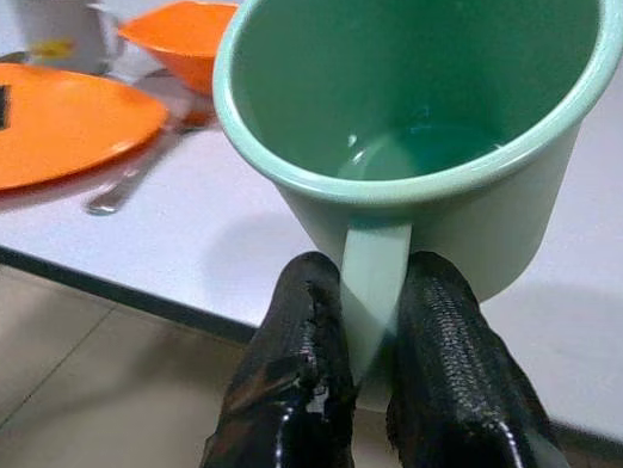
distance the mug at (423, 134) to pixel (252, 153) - 93 mm
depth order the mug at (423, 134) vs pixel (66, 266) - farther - pixel (66, 266)
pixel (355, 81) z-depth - 152 mm
